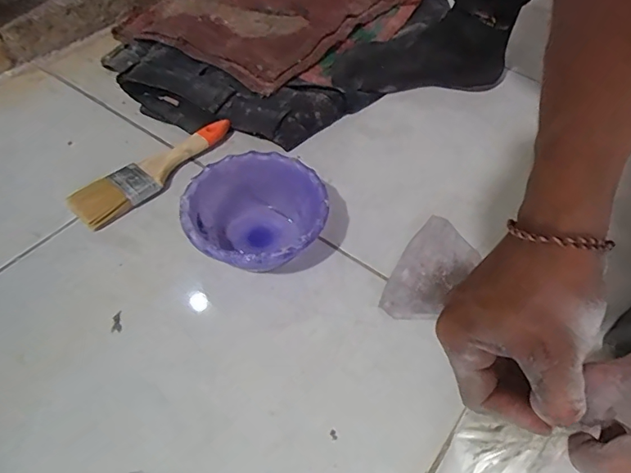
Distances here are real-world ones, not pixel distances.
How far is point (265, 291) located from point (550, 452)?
0.275 metres

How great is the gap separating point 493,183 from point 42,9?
60.7 centimetres

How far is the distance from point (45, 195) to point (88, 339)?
0.193 m

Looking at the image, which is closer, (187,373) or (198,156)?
(187,373)

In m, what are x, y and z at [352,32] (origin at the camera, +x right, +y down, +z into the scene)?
(0.053, -0.287, 0.694)

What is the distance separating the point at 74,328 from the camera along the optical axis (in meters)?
0.439

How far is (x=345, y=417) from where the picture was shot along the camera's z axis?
38.6cm

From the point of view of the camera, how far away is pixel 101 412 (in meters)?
0.394

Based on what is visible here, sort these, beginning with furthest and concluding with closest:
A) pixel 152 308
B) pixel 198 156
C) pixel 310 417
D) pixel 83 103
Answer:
1. pixel 83 103
2. pixel 198 156
3. pixel 152 308
4. pixel 310 417

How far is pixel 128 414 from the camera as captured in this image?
39.3 cm

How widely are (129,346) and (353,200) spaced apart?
10.06 inches

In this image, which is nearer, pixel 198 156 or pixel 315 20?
pixel 198 156

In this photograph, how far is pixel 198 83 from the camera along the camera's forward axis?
603 millimetres

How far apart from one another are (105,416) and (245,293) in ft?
0.473

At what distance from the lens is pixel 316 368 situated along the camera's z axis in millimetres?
411

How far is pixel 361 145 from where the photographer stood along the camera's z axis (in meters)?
0.585

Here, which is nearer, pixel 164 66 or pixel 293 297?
pixel 293 297

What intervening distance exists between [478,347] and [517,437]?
2.96 inches

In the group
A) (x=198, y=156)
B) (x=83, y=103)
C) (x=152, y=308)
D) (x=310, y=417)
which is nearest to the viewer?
(x=310, y=417)

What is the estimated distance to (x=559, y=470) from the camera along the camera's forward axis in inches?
9.20

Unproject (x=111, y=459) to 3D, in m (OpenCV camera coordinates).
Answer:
(-0.147, 0.162, 0.372)

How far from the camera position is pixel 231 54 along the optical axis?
630 millimetres

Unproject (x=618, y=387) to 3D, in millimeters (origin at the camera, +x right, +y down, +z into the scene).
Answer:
(143, 71, 222)
